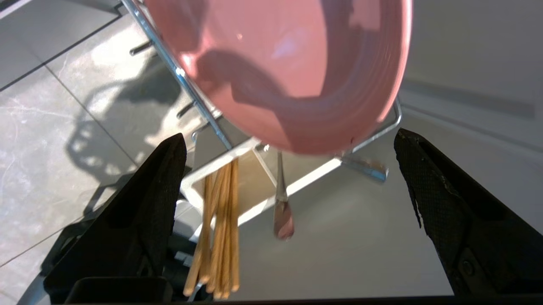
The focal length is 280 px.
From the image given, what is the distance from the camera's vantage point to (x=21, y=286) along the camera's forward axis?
84.7 cm

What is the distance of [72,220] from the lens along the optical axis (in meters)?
0.783

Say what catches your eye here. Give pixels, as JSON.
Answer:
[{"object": "white utensil cup", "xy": [250, 186]}, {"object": "slim grey metal spoon", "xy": [281, 208]}, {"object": "thin light-wood chopsticks", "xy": [218, 228]}]
